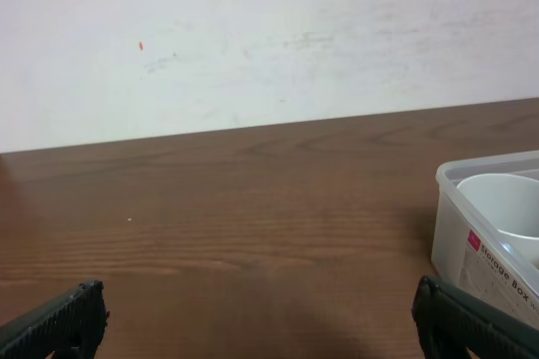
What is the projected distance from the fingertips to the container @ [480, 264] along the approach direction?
The axial distance from the jaws to the container @ [480, 264] is 96 millimeters.
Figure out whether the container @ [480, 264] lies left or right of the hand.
With respect to the fingers, the container @ [480, 264] is located on the right.
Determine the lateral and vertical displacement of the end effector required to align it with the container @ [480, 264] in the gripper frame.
In gripper coordinates, pointing the fingers straight at the container @ [480, 264] calls for a shift of 151 millimeters right and 71 millimeters down.
